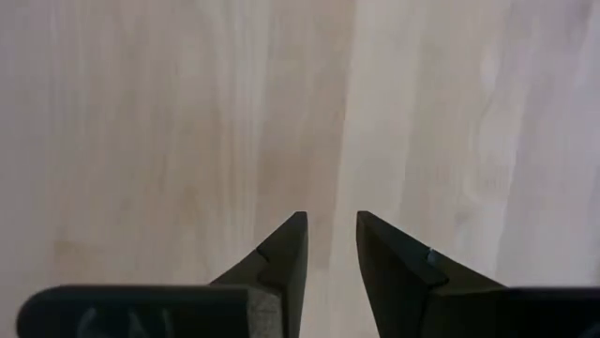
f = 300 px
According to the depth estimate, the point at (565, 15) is 0.213 m from the camera.
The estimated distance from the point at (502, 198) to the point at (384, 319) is 0.194 m.
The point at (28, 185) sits 0.129 m from the camera.
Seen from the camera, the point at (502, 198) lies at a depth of 0.223 m.
